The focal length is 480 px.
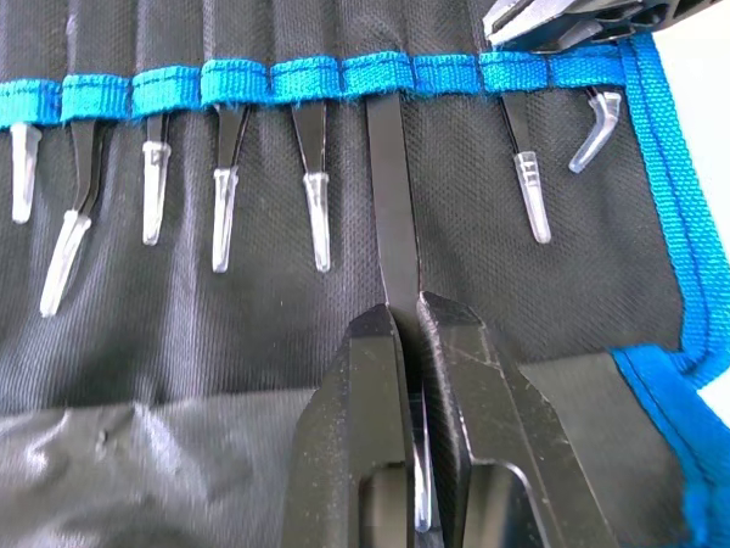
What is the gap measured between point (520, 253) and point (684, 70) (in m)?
0.071

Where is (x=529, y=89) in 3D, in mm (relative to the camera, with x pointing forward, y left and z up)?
(125, -43, 48)

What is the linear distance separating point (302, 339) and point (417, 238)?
36 millimetres

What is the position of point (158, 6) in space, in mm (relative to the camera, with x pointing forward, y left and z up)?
(125, 55, 71)

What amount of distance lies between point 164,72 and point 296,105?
34 millimetres

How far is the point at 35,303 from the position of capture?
0.114 m

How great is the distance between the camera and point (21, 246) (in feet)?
0.383

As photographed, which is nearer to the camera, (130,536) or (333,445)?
(333,445)

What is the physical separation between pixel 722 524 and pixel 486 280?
6.9cm

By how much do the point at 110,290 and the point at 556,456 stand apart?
0.335ft

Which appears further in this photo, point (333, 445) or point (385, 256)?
point (385, 256)

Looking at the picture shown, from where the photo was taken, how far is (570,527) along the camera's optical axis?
5.1cm

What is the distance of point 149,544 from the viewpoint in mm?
96

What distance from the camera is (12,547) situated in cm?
9.8

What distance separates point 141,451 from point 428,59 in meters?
0.117

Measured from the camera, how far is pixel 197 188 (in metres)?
0.119

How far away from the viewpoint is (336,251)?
0.377 feet

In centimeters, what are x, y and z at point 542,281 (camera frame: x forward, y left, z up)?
(11.8, -4.3, -0.2)

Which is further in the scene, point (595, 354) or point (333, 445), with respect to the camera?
point (595, 354)

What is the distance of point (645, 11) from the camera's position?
11.3cm

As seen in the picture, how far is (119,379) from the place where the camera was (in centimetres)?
11.2
